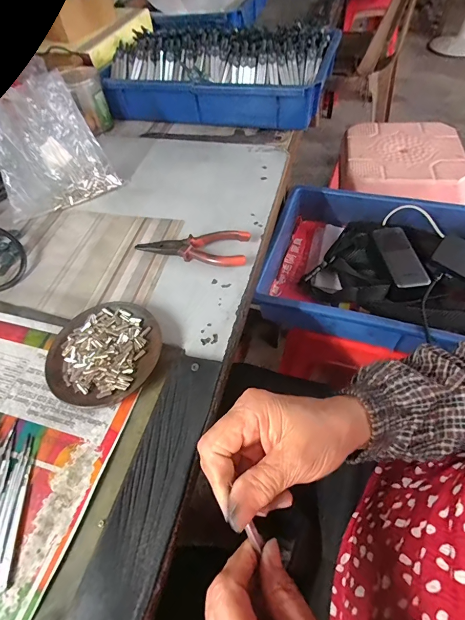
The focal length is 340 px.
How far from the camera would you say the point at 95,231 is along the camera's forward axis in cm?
47.7

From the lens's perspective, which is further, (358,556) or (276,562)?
(358,556)

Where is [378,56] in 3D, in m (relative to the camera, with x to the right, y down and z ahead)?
(0.601, -1.045, 1.393)

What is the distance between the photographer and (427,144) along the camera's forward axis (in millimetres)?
870

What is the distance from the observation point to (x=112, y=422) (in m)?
0.312

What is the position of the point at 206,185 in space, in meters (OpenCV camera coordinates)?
(-0.041, -0.197, 0.532)

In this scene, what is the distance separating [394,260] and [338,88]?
4.502 feet

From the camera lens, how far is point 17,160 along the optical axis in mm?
497

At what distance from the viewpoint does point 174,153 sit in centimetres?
58.5

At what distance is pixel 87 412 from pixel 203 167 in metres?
0.418

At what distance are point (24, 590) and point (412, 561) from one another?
0.279 meters

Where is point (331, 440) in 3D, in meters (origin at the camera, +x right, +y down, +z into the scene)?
(0.065, 0.085, 0.220)

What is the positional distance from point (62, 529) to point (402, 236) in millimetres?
612

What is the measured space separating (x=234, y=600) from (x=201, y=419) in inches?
5.41

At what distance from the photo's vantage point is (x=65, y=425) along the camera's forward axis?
0.315 metres

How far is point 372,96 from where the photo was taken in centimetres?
152.9

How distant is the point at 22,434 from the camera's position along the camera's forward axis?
12.35 inches

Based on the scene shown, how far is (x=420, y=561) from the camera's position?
0.235 metres

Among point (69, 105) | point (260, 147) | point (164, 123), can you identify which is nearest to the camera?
point (69, 105)

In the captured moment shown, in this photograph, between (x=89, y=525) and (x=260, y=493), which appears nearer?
(x=260, y=493)

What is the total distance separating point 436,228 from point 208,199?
0.411 m

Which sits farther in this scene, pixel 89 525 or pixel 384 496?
pixel 384 496

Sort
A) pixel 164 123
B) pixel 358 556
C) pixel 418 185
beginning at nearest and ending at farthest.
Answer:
pixel 358 556 < pixel 164 123 < pixel 418 185
